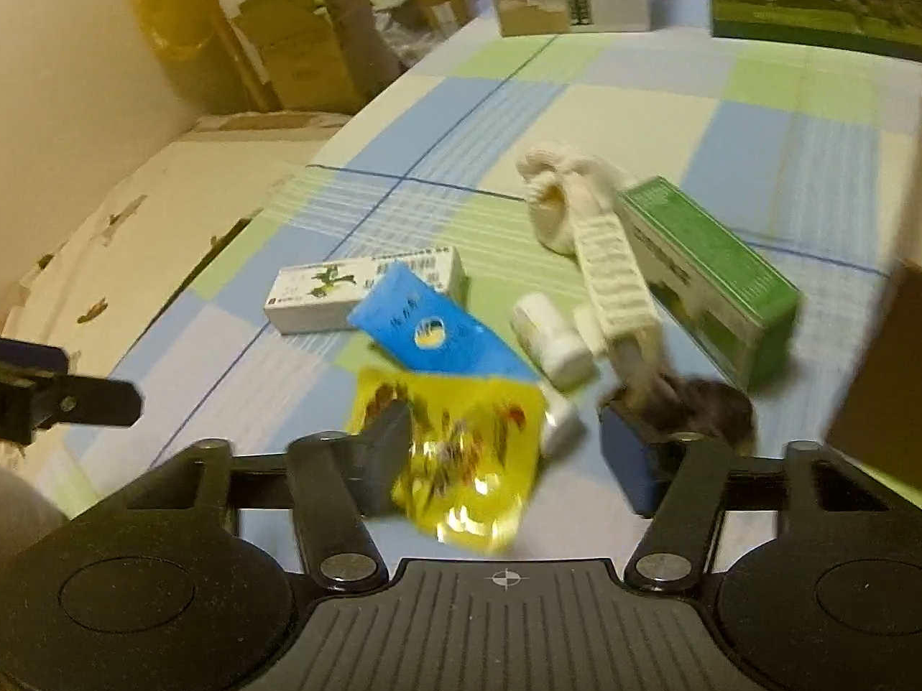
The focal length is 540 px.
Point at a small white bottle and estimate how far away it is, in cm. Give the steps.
Location: (548, 339)
Edges: (518, 300), (582, 381)
Size in the image = sqrt((582 - 518)**2 + (381 - 300)**2) = 103 px
True size ~ 5.3 cm
Distance from the camera = focal length * true size / size in the image = 540 * 5.3 / 103 = 27.8 cm
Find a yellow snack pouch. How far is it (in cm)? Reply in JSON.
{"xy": [464, 485], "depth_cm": 23.3}
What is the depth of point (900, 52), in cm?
42.6
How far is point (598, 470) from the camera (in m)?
0.232
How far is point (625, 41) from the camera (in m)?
0.541
